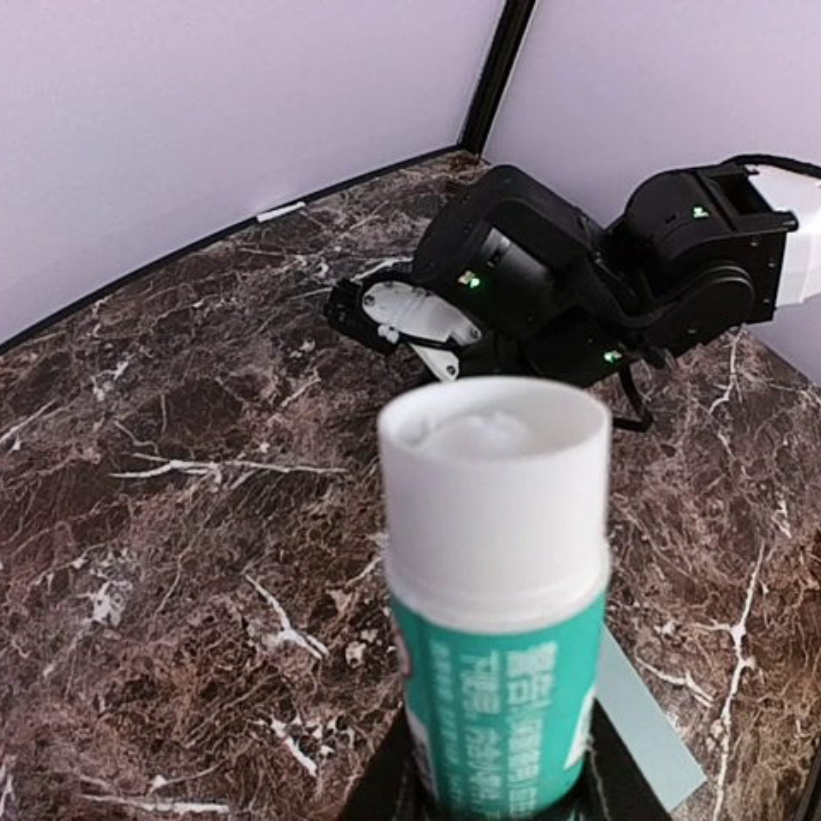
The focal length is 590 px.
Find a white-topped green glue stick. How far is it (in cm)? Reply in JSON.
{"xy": [495, 460], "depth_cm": 4.2}
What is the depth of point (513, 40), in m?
0.729
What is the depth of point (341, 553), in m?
0.368
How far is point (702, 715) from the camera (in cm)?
35.9
